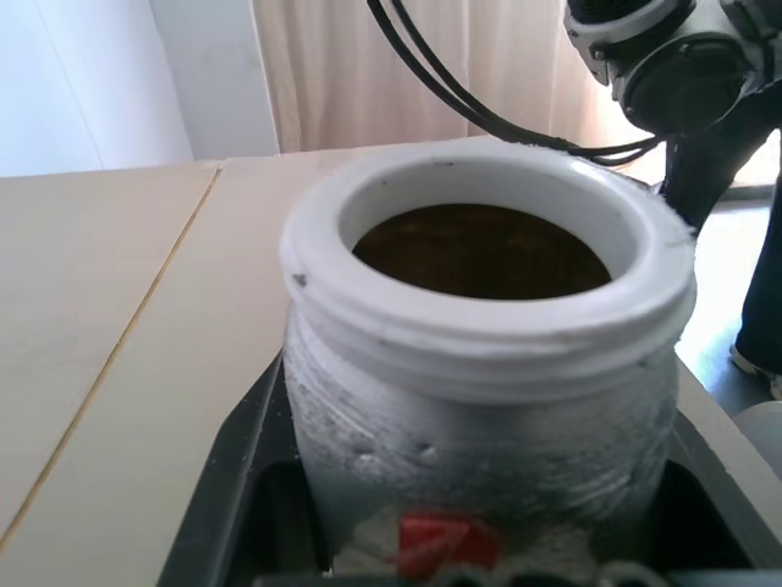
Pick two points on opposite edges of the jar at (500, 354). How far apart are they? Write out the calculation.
Real size ~ 4.9 cm
Opposite edges: (286, 339), (676, 368)
Apparent size = sqrt((676 - 286)**2 + (368 - 339)**2) = 391 px
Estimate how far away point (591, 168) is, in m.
0.063
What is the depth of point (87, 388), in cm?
31.0
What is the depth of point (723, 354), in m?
1.101
